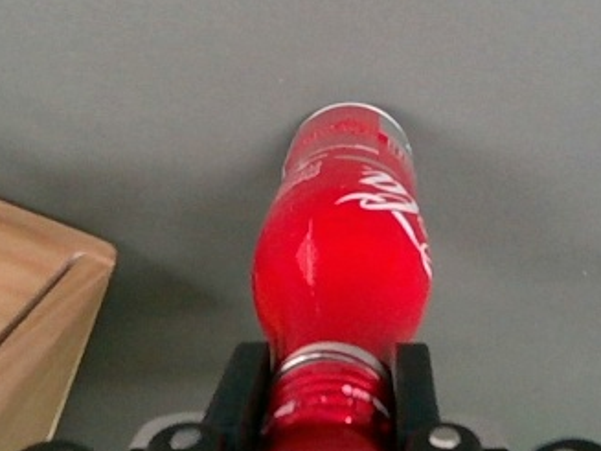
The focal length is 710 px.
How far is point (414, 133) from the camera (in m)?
0.316
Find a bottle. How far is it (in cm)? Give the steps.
Pixel: (340, 264)
Edges: (258, 312), (421, 312)
Size in the image = 421 - 258 = 163 px
True size: about 4.3 cm
Distance = focal length * true size / size in the image = 710 * 4.3 / 163 = 18.7 cm
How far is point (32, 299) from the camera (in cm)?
26.6
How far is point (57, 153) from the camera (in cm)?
31.4
